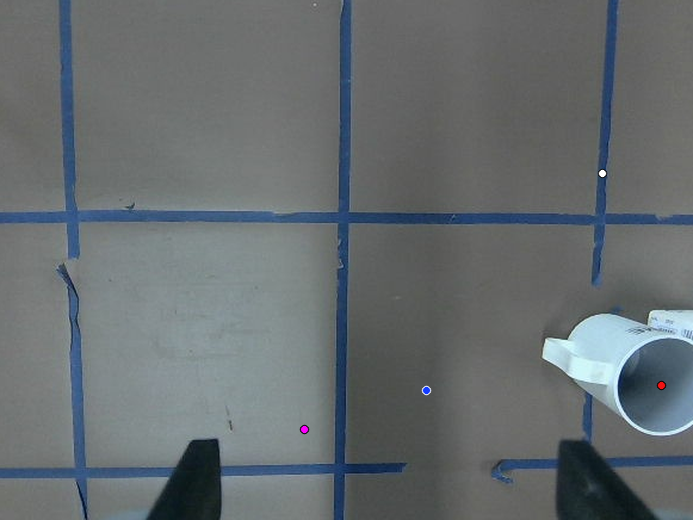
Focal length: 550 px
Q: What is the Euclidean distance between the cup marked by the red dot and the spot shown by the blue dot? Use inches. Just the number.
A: 8.1
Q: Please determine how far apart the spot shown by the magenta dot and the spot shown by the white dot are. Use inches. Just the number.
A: 14.4
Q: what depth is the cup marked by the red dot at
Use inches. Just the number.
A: 19.3
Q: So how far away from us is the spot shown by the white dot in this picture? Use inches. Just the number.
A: 20.2
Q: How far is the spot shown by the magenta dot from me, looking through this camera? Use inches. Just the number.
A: 20.5
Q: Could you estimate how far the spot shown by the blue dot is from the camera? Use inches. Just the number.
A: 20.6
